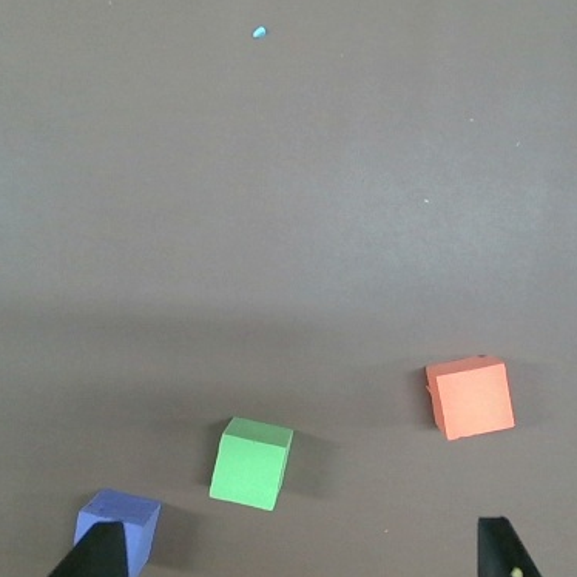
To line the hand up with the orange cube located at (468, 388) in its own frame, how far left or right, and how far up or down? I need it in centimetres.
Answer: Right: 12.3cm / down: 5.0cm
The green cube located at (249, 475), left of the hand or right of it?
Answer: Left
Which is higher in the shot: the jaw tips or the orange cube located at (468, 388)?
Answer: The orange cube located at (468, 388)
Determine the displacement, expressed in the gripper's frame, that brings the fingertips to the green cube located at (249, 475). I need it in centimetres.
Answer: Left: 6.9cm / down: 12.9cm / forward: 35.2cm
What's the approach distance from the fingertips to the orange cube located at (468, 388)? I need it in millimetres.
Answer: Roughly 353mm
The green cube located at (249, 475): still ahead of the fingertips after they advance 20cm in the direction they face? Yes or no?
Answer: Yes
